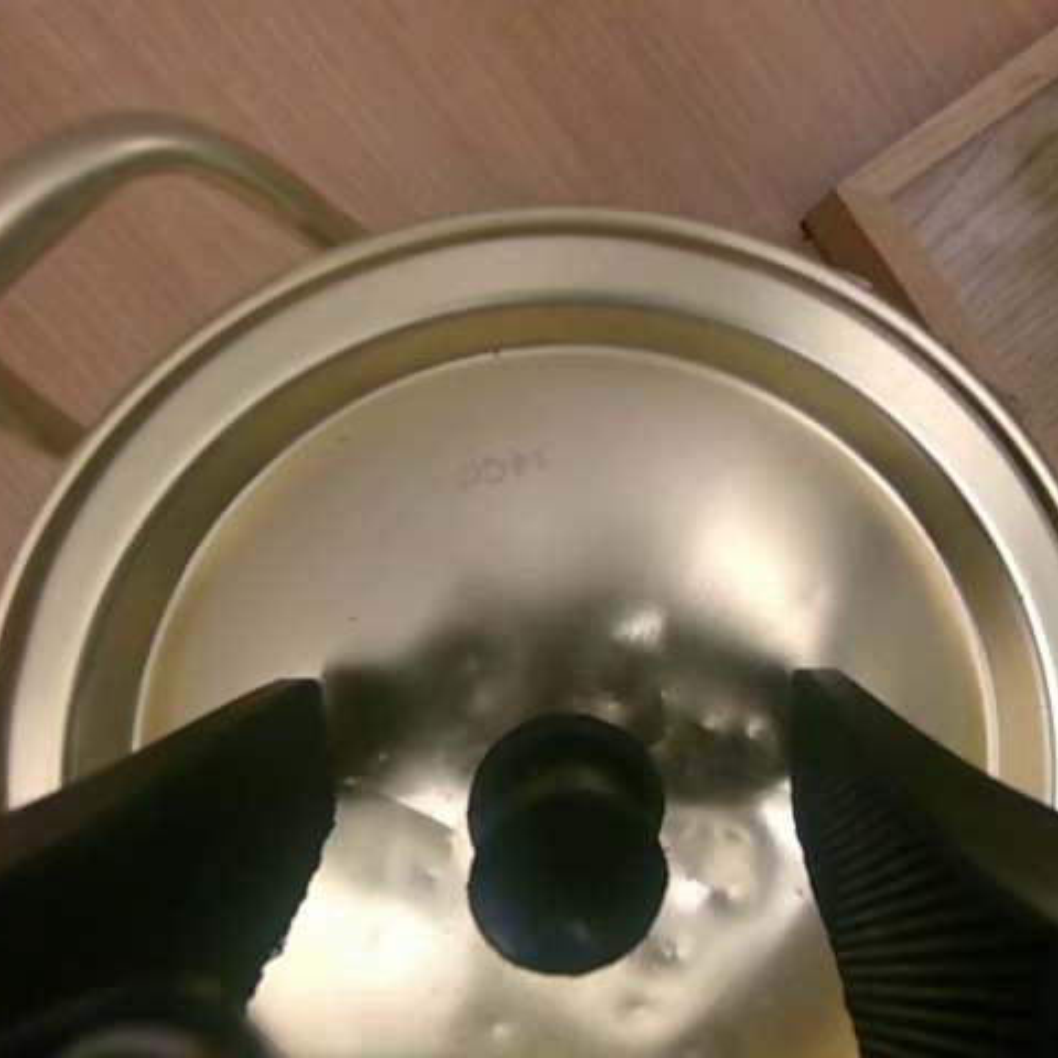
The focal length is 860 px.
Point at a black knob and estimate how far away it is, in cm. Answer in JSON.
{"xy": [565, 840], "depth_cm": 9.9}
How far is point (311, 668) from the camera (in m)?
0.126
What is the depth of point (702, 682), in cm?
12.7
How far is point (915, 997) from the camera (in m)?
0.080
